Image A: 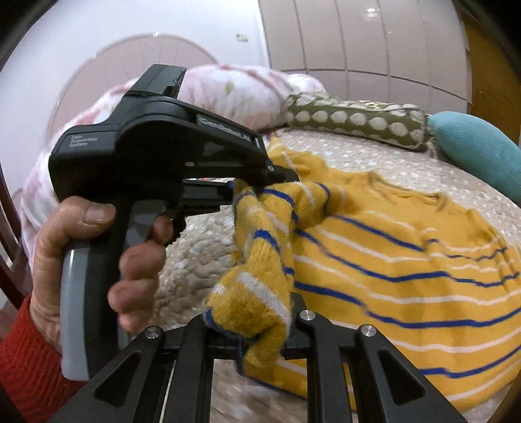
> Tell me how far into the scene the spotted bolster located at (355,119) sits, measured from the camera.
Roughly 41.9 centimetres.
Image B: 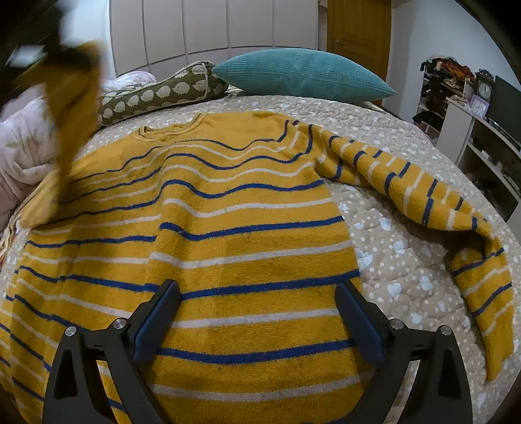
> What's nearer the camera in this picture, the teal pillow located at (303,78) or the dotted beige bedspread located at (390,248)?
Looks like the dotted beige bedspread.
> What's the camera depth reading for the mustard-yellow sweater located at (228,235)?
14.6 centimetres.
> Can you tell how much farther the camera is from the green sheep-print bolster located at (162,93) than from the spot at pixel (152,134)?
Something like 9.6 centimetres.
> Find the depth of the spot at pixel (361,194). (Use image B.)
Close to 19.1 centimetres.
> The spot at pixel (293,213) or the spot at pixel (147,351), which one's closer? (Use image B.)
The spot at pixel (147,351), by the look of it.
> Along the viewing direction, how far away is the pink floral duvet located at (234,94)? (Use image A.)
I'd estimate 43.0 centimetres.
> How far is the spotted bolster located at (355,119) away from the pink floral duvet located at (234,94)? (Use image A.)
Around 30.9 centimetres.
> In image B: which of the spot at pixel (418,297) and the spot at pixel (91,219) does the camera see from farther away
the spot at pixel (91,219)
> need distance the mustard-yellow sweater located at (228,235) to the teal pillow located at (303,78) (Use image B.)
The distance is about 43.0 centimetres.
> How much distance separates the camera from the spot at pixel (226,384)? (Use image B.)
About 7.9 centimetres.
